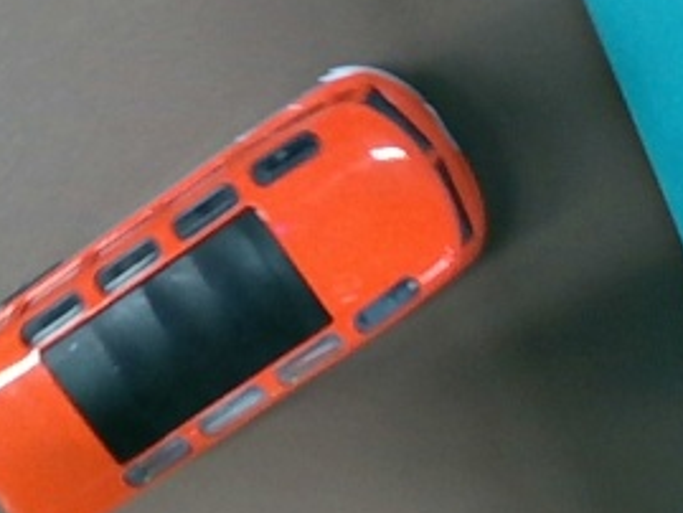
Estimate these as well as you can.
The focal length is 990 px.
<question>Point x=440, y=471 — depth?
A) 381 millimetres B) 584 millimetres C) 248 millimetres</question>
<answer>C</answer>
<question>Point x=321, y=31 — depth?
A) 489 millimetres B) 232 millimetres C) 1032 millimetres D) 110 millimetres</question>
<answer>B</answer>
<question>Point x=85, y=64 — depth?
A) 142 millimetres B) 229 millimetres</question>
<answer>B</answer>
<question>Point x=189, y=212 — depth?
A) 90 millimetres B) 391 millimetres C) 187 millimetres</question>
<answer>C</answer>
